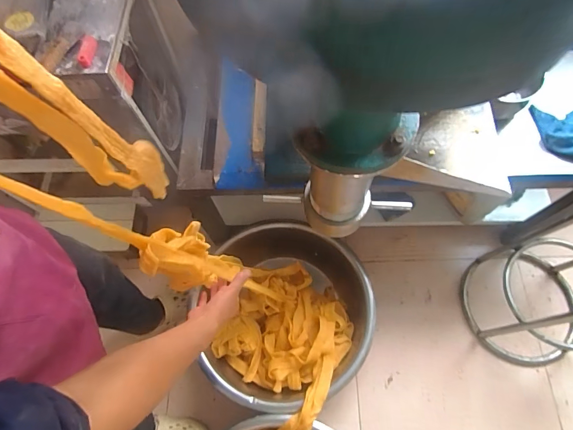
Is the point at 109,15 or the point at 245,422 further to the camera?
the point at 245,422

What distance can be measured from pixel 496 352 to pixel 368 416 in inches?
18.07

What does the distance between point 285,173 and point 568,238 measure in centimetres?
87.2

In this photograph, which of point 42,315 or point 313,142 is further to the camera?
point 42,315

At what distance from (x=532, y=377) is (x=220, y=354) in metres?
0.969

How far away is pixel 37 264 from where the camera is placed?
55.1cm

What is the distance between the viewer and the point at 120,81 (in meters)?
0.776

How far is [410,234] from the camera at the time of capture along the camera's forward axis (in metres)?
1.284

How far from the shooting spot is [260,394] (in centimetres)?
103.3

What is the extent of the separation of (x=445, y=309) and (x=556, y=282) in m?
0.396

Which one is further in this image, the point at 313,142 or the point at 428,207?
the point at 428,207

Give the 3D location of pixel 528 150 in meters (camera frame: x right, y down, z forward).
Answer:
(0.568, -0.152, 0.843)

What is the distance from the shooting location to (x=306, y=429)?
3.091 ft

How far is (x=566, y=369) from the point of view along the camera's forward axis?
1.114 m

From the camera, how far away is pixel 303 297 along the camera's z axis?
1.138 metres

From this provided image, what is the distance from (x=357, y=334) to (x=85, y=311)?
2.724 feet

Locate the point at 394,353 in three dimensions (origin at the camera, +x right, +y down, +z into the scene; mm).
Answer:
(351, 451, 1174)

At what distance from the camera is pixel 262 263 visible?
4.095 feet

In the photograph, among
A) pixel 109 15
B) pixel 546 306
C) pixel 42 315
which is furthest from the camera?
pixel 546 306

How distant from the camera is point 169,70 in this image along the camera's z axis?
1114mm

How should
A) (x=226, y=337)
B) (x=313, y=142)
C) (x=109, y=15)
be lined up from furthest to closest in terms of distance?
1. (x=226, y=337)
2. (x=109, y=15)
3. (x=313, y=142)

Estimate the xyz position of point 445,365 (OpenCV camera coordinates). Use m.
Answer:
(0.506, 0.479, 1.148)

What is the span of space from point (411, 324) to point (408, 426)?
29.8 centimetres
